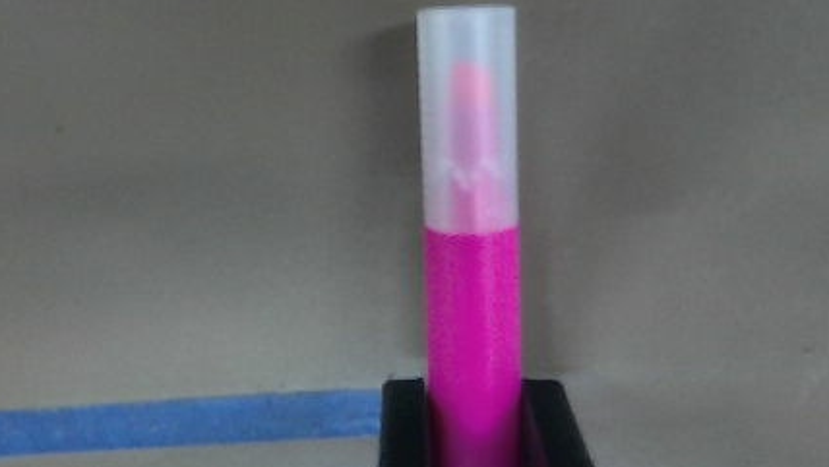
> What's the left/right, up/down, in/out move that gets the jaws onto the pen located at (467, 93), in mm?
2 millimetres to the left / 62 millimetres up / 10 millimetres back
